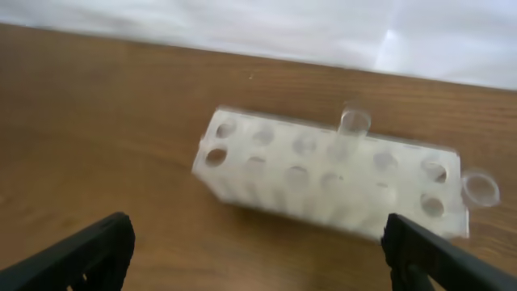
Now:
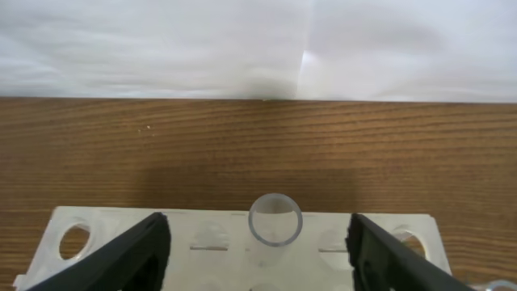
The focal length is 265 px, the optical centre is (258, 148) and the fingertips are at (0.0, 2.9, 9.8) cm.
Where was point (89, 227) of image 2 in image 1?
[234, 125]
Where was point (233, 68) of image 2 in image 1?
[324, 39]
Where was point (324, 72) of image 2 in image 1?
[402, 50]
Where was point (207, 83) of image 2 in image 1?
[300, 49]
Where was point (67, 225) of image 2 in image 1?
[219, 122]
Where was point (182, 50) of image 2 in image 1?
[288, 21]
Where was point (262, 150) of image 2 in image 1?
[336, 107]
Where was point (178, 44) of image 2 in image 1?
[286, 15]
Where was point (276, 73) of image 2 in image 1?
[360, 47]
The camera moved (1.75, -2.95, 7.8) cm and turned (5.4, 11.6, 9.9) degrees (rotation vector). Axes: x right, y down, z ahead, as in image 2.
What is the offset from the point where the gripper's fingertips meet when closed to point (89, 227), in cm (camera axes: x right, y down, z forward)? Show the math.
Match in image 1: (234, 125)
Lens distortion: small
Without the rotation = (234, 125) rotated by (-5.4, -11.6, -9.9) degrees = (177, 159)
Shift in x = 177 - 89 = 88 px
Pixels from centre = 177 - 258 = -81 px
Depth = (focal length × move right - pixels from centre × move ahead) / shift = (265 × 1.75 - (-81) × 7.8) / 88 = (463.75 - (-631.8)) / 88 = 1095.55 / 88 = 12.4 cm
Right of the camera = (x - centre x) × depth / focal length = (89 - 258) × 12.4 / 265 = -7.9 cm
Down from the camera = (y - centre y) × depth / focal length = (227 - 148) × 12.4 / 265 = 3.7 cm
From the fingertips = (right, down, depth) - fingertips = (-7.9, 3.7, 12.4) - (0.0, 2.9, 9.8) = (-7.9, 0.8, 2.6) cm
If I closed now, would that point be between the fingertips? no
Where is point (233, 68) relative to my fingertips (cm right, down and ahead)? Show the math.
Match in image 1: (324, 39)
Lens distortion: small, but the shift is too small to rely on once the turn is undone
Estimated depth ≈ 24.7 cm
Right of the camera = (x - centre x) × depth / focal length = (233 - 258) × 24.7 / 265 = -2.3 cm
Down from the camera = (y - centre y) × depth / focal length = (68 - 148) × 24.7 / 265 = -7.5 cm
From the fingertips = (right, down, depth) - fingertips = (-2.3, -7.5, 24.7) - (0.0, 2.9, 9.8) = (-2.3, -10.4, 14.9) cm
If I closed now, would that point be between the fingertips? no
